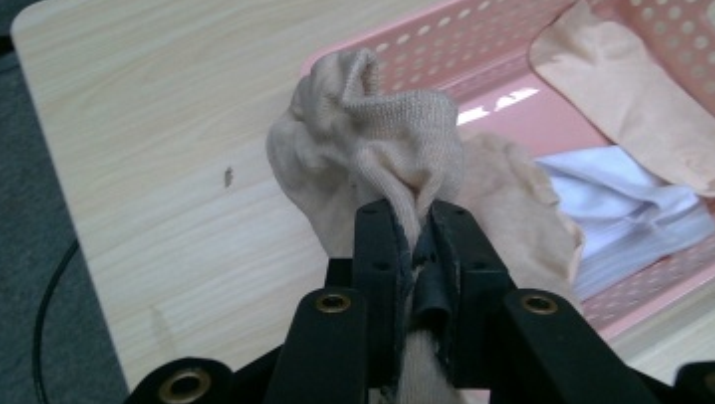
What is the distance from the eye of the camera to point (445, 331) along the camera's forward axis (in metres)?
0.084

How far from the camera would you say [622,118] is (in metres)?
0.324

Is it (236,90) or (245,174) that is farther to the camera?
(236,90)

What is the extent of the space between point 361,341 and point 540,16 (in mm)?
338

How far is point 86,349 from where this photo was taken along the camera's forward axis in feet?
2.982

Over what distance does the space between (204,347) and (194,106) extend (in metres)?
0.180

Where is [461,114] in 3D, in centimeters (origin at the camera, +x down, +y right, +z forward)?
(-6.7, 8.0, 33.2)

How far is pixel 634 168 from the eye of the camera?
308 millimetres

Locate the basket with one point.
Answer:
(449, 44)

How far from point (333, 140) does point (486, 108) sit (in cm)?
21.7

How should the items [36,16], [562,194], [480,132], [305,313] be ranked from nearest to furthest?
1. [305,313]
2. [562,194]
3. [480,132]
4. [36,16]

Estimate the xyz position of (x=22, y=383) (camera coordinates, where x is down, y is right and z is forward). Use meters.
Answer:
(0.372, -0.684, 0.892)

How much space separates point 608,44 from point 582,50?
0.92 inches

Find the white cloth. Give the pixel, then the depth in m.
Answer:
(626, 209), 0.277 m

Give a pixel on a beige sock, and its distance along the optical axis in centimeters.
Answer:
(379, 142), 13.2 centimeters

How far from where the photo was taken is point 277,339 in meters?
0.285

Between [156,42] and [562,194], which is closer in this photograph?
[562,194]

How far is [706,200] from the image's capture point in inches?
11.91

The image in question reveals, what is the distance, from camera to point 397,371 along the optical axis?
0.270ft

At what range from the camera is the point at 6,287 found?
952 mm
